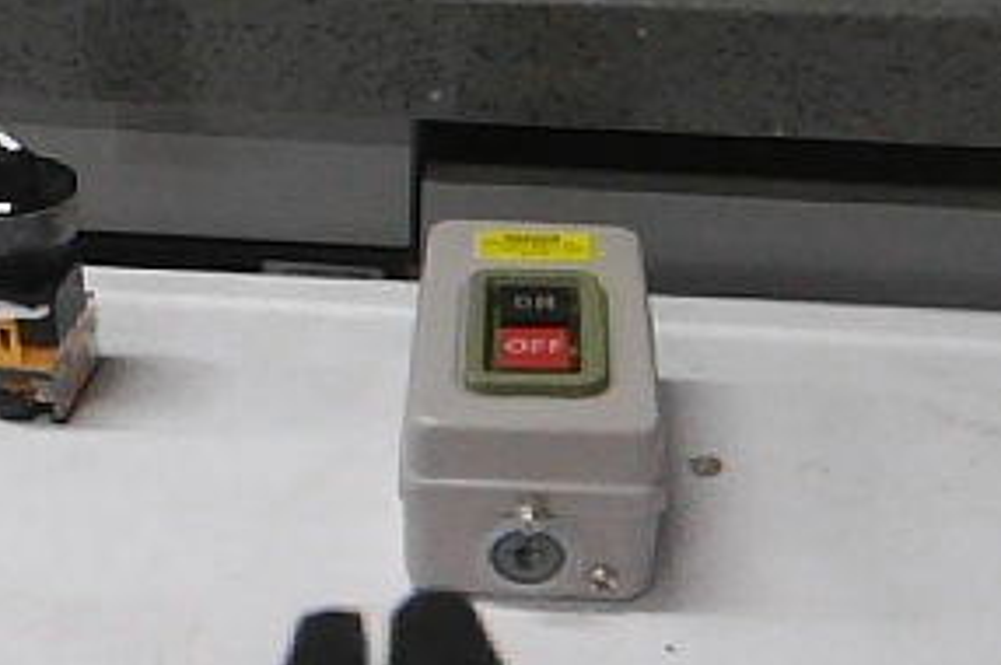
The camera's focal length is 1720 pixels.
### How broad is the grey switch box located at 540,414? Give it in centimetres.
5.6 centimetres

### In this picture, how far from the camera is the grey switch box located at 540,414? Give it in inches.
15.0 inches

